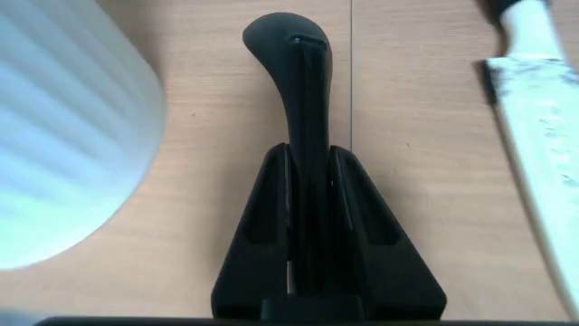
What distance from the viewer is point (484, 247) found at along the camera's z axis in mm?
195

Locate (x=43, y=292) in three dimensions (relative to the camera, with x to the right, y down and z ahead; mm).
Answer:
(-179, 96, 214)

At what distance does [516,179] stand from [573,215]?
0.04m

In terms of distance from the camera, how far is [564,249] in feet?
0.59

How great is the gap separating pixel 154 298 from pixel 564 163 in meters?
0.30

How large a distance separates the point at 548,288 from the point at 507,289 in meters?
0.02

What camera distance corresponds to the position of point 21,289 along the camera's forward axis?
21.6 centimetres

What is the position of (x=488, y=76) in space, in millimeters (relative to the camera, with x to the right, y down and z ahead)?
(164, -70, 238)

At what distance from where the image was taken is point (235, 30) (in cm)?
25.3

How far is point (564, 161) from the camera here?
0.669ft

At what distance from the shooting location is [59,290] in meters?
0.21

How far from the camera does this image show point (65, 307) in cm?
20.8

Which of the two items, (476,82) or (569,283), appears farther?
(476,82)

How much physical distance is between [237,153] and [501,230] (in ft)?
0.62

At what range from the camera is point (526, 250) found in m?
0.19

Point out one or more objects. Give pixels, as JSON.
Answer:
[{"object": "handle", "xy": [294, 73]}]
